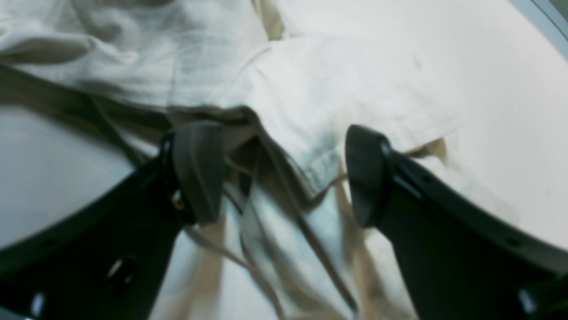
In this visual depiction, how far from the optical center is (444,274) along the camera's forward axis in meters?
0.06

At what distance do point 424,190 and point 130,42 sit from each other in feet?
0.55

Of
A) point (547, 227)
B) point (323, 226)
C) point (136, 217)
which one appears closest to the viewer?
point (136, 217)

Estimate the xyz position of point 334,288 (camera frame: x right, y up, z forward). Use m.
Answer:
(0.024, -0.061, 0.115)

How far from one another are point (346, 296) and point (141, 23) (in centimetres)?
18.5

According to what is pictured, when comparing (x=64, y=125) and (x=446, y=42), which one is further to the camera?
(x=446, y=42)

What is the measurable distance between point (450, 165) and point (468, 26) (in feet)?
0.53

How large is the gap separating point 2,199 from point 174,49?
0.437 ft

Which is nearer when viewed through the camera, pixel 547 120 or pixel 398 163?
pixel 398 163

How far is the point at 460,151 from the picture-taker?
0.604 feet

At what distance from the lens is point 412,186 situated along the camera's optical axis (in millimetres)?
71

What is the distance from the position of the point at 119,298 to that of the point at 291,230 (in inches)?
2.95

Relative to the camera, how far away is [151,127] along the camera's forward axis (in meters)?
0.13

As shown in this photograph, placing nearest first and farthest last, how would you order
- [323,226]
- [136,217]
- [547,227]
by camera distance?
[136,217] → [323,226] → [547,227]

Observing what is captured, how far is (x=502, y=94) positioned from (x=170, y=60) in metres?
0.27

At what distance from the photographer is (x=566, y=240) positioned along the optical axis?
0.561 feet

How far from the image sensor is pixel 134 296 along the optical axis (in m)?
0.07

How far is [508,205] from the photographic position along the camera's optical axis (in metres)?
0.17

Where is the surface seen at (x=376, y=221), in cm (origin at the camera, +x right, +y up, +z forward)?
(3.2, -2.1, 8.5)

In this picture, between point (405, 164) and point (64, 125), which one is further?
point (64, 125)

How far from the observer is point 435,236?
0.06m

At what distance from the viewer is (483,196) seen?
16.9 centimetres

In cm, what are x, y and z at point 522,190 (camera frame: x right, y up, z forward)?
(17.9, -2.3, 18.0)
